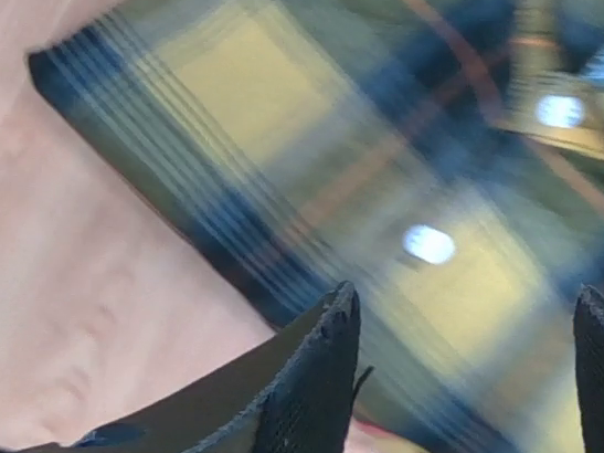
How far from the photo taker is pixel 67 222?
0.316 m

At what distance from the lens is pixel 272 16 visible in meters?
0.291

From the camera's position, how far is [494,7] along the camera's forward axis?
0.926 feet

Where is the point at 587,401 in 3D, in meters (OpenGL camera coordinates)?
(0.049, -0.031, -0.118)

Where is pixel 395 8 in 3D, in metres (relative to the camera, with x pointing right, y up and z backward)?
(0.038, 0.089, -0.289)

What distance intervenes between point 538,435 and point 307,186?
0.520 feet

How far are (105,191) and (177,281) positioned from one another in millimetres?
46

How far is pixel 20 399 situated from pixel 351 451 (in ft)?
0.460

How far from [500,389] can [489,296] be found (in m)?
0.046

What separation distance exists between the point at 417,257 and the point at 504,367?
0.066 meters

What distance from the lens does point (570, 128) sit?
278 mm

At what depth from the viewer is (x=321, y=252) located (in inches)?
11.76

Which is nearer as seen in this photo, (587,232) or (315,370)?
(315,370)

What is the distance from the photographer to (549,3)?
0.903 feet

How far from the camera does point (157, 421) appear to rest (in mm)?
85

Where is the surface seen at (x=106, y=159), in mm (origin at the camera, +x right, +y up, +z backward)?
(-73, 26, -301)

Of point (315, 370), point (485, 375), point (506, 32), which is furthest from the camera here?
point (485, 375)

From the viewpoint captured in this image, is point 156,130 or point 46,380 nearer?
point 156,130

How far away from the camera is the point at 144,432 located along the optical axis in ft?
0.265

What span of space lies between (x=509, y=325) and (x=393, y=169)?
8.6 centimetres

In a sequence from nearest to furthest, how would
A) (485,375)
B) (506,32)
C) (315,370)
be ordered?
(315,370) → (506,32) → (485,375)

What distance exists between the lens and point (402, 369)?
30.9cm

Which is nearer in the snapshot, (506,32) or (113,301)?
(506,32)
